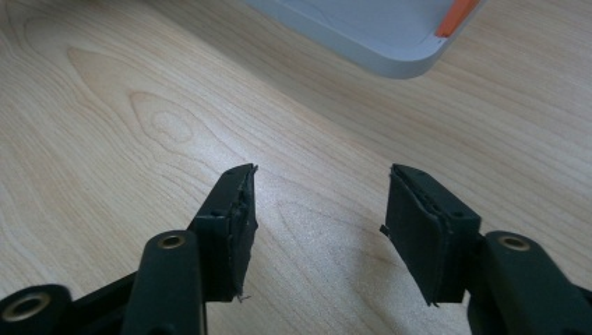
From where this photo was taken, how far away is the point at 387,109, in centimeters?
14.7 cm

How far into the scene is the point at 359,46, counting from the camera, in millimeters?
154 mm

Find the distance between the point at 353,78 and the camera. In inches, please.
6.2 in

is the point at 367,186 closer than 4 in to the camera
No

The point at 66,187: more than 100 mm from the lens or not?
Yes

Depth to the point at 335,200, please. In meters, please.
0.126 m

